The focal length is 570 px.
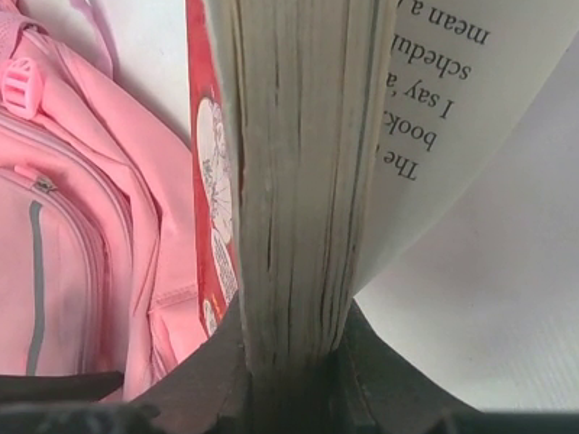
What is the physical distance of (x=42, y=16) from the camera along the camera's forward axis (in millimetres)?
463

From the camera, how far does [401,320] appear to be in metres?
0.29

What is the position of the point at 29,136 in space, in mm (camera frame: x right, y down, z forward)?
(-172, -53, 379)

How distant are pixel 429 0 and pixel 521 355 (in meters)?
0.20

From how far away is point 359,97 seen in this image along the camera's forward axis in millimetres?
78

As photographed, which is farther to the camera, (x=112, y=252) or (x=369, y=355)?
(x=112, y=252)

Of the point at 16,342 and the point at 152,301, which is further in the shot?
the point at 16,342

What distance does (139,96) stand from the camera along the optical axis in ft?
1.31

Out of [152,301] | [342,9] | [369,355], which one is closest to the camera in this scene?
[342,9]

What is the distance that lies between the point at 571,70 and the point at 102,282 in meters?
0.28

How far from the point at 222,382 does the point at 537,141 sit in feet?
0.62

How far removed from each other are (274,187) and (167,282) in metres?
0.27

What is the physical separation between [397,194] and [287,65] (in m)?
0.04

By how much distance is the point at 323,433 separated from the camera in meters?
0.10

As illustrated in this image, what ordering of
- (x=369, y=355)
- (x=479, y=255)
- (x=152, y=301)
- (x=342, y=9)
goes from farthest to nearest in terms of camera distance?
1. (x=152, y=301)
2. (x=479, y=255)
3. (x=369, y=355)
4. (x=342, y=9)

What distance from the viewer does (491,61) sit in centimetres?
9.3

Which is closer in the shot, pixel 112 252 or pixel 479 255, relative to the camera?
pixel 479 255

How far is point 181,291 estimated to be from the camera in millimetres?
328

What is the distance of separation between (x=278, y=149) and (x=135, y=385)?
29.1 cm

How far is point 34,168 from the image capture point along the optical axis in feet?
1.25

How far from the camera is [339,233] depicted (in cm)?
8.7

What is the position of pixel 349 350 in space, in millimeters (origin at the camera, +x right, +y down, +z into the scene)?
(11, 24, 98)

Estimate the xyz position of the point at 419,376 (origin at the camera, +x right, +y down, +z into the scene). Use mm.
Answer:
(20, 25, 87)
